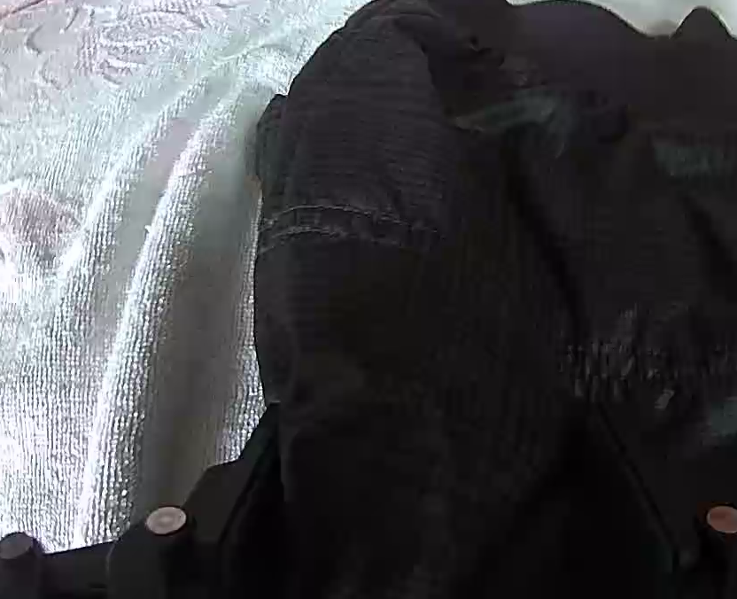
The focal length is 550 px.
Let me know the depth of the surface at (x=522, y=86). A rough figure will do. Use a full sentence. Answer: The surface at (x=522, y=86) sits 6 inches from the camera.
How far do you reckon the surface at (x=616, y=592) is from the surface at (x=29, y=509)? A rough figure will do. Use a full sentence. Answer: Going straight from the surface at (x=616, y=592) to the surface at (x=29, y=509) covers 6 inches.
What's the 3D distance the surface at (x=38, y=221) to the surface at (x=405, y=16)? A rough figure will do. Use a full sentence. Answer: Going straight from the surface at (x=38, y=221) to the surface at (x=405, y=16) covers 6 inches.
Estimate depth: the surface at (x=29, y=509). A rough figure will do. Use a full sentence. Answer: Measured from the camera, the surface at (x=29, y=509) is 5 inches away.
How far back from the lens is the surface at (x=722, y=533)? A rough figure will do. Use a full sentence. Answer: Seen from the camera, the surface at (x=722, y=533) lies at a depth of 2 inches.
From this vantage point, how far off is the surface at (x=597, y=581)? A rough figure will do. Use a full sentence. Answer: The scene depth at the surface at (x=597, y=581) is 3 inches.
What is the distance between the camera and the surface at (x=38, y=221)? A rough figure will do. Use a full sentence. Answer: The distance from the camera to the surface at (x=38, y=221) is 7 inches.
